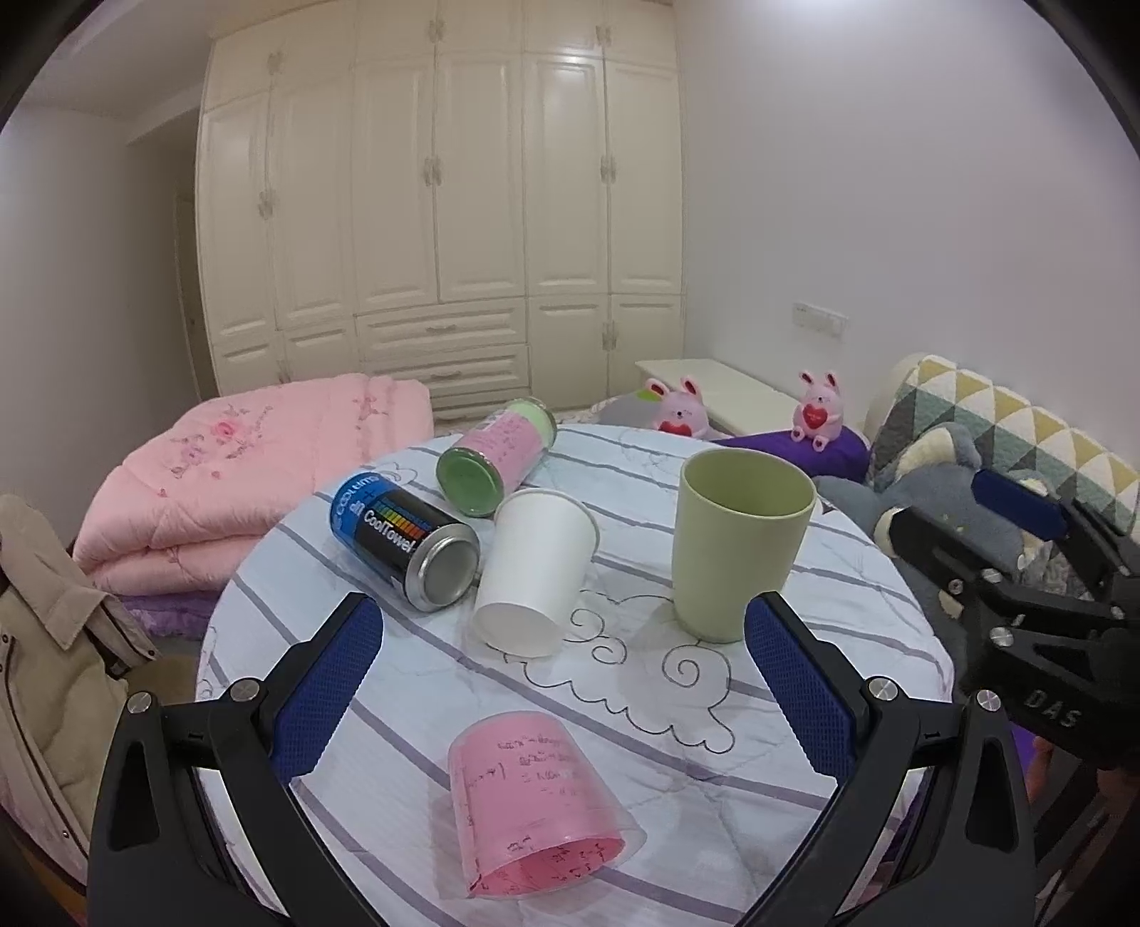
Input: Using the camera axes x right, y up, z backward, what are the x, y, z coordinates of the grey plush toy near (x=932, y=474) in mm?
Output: (672, -10, -583)
